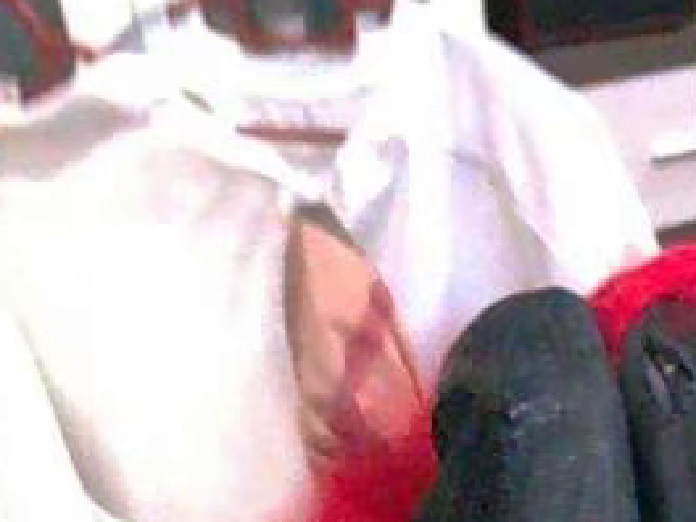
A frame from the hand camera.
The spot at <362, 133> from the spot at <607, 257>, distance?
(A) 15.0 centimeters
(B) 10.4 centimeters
(A)
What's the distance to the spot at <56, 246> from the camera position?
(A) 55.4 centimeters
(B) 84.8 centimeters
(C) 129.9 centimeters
(A)
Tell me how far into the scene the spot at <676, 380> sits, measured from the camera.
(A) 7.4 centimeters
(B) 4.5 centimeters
(A)
